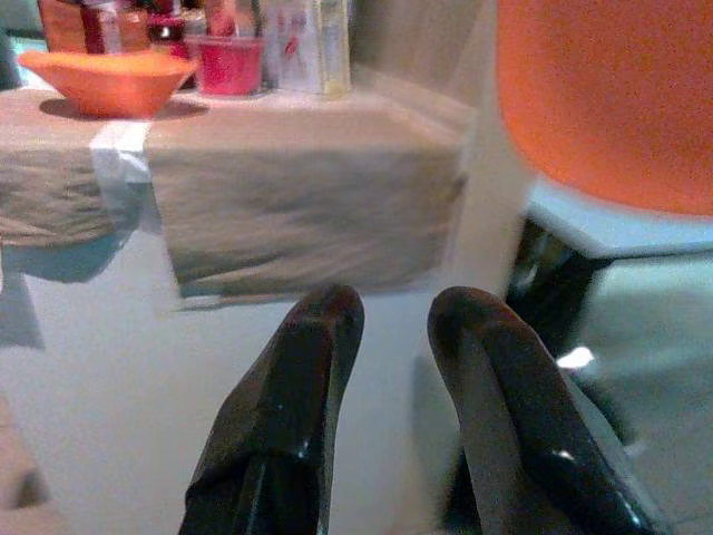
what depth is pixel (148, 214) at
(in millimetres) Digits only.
468
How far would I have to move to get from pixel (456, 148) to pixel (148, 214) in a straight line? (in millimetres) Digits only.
348
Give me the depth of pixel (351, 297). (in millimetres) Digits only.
100
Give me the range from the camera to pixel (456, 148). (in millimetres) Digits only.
527
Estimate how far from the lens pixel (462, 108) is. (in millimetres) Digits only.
507
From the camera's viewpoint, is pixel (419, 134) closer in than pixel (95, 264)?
no
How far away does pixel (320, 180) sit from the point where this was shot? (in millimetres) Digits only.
496
